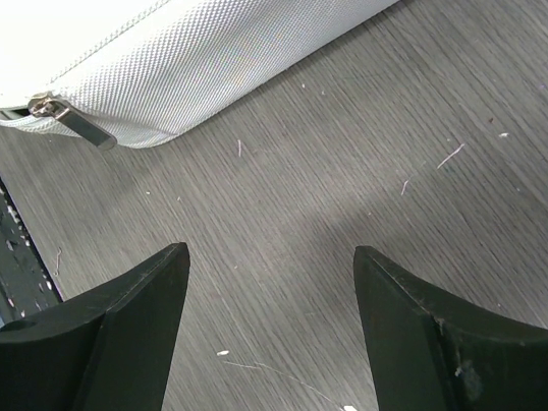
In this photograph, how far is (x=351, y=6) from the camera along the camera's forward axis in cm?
17.8

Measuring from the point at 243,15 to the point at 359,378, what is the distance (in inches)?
7.37

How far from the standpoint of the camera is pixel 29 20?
0.537 ft

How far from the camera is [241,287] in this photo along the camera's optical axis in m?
0.237

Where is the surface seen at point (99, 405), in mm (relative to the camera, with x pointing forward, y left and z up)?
(78, 34, -39)

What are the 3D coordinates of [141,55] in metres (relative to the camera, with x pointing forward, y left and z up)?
(0.159, 0.053, 0.060)

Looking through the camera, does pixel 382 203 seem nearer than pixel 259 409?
Yes

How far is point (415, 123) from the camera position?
201mm

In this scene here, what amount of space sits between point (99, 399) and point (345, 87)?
18.3 centimetres

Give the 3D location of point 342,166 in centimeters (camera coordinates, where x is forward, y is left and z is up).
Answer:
(21.4, -3.7, 2.1)

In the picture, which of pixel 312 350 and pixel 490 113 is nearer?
pixel 490 113

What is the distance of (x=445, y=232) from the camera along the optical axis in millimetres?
197

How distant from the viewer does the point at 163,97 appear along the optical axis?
0.194m

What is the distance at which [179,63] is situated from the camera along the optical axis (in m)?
0.171

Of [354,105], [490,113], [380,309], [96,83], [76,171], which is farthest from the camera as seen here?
[76,171]

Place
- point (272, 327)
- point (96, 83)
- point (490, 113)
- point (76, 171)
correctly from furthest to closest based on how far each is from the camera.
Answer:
point (76, 171), point (272, 327), point (490, 113), point (96, 83)

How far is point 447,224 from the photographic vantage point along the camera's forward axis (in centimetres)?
19.7

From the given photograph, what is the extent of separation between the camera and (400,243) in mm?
205

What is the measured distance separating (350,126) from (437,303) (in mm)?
139

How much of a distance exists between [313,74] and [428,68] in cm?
5.9

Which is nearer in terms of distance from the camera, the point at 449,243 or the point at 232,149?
the point at 449,243

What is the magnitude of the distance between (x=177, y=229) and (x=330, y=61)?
135 mm

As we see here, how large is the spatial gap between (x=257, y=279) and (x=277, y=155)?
2.87 inches
